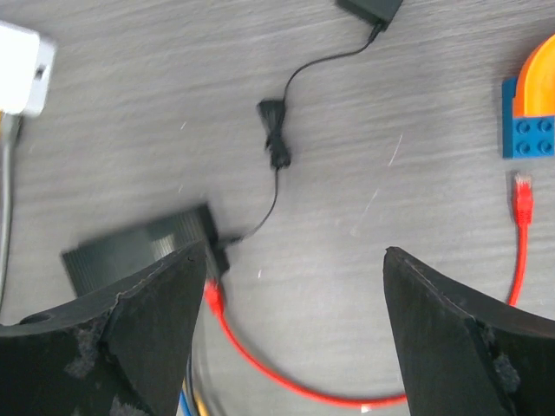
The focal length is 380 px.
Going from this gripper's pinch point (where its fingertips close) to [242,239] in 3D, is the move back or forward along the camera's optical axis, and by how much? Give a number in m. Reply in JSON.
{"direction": "forward", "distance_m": 0.198}

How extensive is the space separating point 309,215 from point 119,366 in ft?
0.860

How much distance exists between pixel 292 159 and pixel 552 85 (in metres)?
0.206

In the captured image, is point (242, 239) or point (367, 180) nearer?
point (367, 180)

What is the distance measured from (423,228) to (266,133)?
160mm

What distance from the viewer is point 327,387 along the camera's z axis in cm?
35.2

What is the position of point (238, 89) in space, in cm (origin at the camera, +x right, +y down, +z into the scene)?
(-3.4, -10.4, 33.1)

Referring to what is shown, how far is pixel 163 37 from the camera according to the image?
33.6 centimetres

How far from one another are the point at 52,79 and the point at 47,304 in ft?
0.727

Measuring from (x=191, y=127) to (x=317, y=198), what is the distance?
13.0 cm

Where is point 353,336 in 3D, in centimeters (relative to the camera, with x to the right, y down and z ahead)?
(7.0, 11.9, 34.2)

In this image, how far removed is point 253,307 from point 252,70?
214 millimetres

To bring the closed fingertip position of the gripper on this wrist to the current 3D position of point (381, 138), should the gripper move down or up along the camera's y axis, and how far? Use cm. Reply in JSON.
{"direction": "up", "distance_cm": 7.7}

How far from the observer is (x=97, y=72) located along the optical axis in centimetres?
35.0

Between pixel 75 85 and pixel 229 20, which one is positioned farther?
pixel 75 85

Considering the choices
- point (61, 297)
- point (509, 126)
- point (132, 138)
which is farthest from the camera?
point (61, 297)

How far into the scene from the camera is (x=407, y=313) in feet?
0.367

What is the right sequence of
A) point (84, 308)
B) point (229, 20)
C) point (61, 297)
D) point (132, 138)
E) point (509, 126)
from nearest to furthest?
point (84, 308) < point (509, 126) < point (229, 20) < point (132, 138) < point (61, 297)

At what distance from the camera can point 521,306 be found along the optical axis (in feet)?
1.030

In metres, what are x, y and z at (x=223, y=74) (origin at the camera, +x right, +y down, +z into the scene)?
(-0.047, -0.117, 0.331)

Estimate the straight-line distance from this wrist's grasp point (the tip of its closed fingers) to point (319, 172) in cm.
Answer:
18.8

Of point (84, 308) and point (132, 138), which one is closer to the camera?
point (84, 308)

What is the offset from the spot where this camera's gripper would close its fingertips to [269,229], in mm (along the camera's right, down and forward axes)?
(-12, 2, 193)

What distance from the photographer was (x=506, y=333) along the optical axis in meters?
0.060

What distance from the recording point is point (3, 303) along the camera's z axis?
0.399m

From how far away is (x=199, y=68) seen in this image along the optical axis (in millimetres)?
334

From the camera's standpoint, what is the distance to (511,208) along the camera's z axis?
0.305 metres
